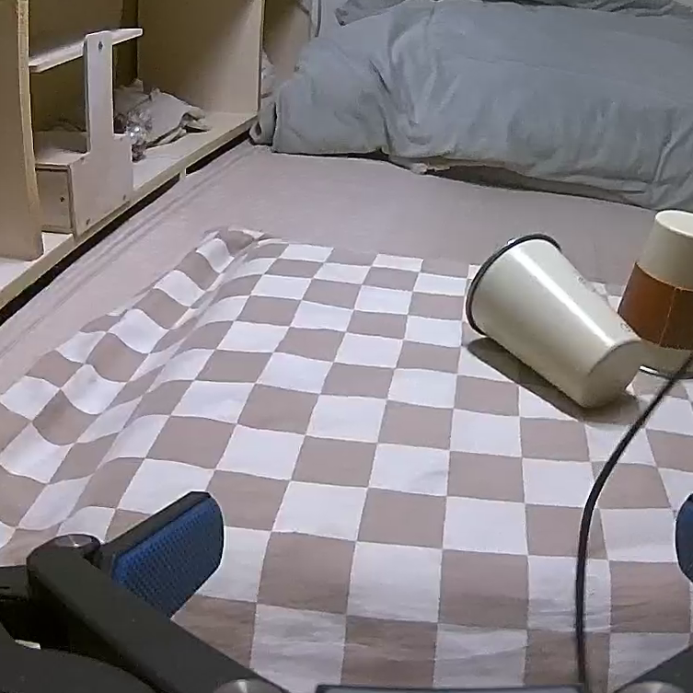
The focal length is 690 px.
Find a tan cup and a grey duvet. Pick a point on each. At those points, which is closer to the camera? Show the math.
Tan cup: at (530, 300), depth ≈ 43.7 cm
Grey duvet: at (647, 100), depth ≈ 111.3 cm
Comparison: 43.7 < 111.3
Answer: tan cup
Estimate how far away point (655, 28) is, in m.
1.24
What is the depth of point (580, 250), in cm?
89.8
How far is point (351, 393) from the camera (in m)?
0.41
